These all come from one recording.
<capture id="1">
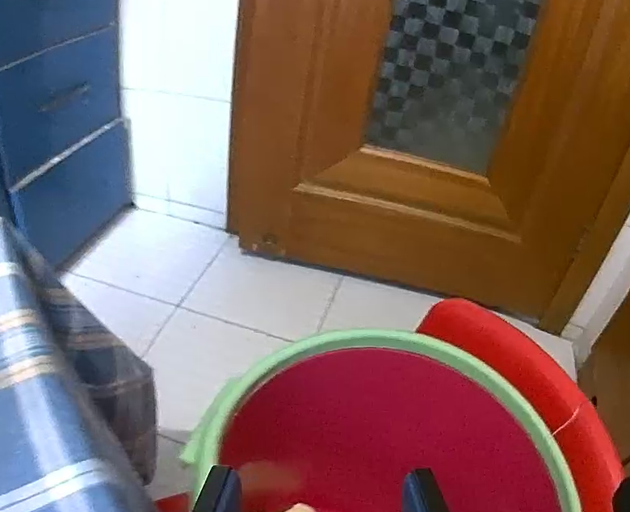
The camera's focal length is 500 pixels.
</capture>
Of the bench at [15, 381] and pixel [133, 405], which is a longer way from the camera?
Comparing pixel [133, 405] and the bench at [15, 381], the more distant object is pixel [133, 405].
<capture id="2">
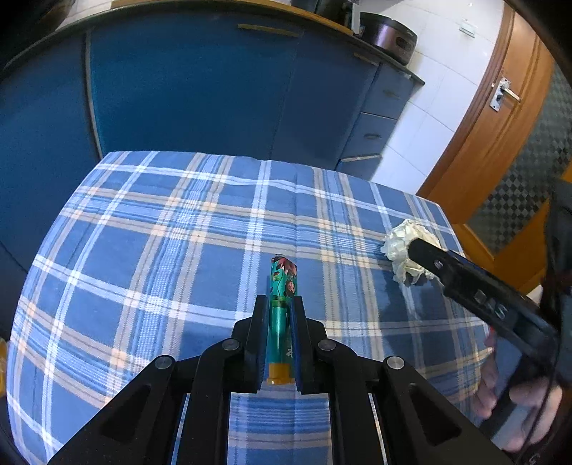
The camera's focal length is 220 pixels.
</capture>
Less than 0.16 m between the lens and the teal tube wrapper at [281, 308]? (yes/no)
Yes.
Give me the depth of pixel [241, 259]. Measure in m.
Seen from the camera, pixel [241, 259] lies at a depth of 0.176 m.
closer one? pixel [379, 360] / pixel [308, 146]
Of pixel [308, 146] and pixel [379, 360], the one nearer the lens is pixel [379, 360].
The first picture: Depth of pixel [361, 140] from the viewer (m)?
Looking through the camera, pixel [361, 140] is about 0.955 m away.
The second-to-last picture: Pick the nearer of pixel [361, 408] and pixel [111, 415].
Looking at pixel [361, 408] and pixel [111, 415], the camera sits closer to pixel [361, 408].
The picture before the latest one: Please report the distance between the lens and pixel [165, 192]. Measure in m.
Along the camera's viewing axis, pixel [165, 192] is 1.246 m out.
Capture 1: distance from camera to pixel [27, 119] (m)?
Pixel [27, 119] is at a depth of 0.819 m.
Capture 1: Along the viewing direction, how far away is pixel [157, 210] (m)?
Along the camera's viewing axis, pixel [157, 210] is 1.278 m out.
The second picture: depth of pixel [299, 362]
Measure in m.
Pixel [299, 362] has a depth from the camera of 0.069 m.
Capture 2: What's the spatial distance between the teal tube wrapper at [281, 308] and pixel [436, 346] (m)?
The teal tube wrapper at [281, 308] and pixel [436, 346] are 0.172 m apart.
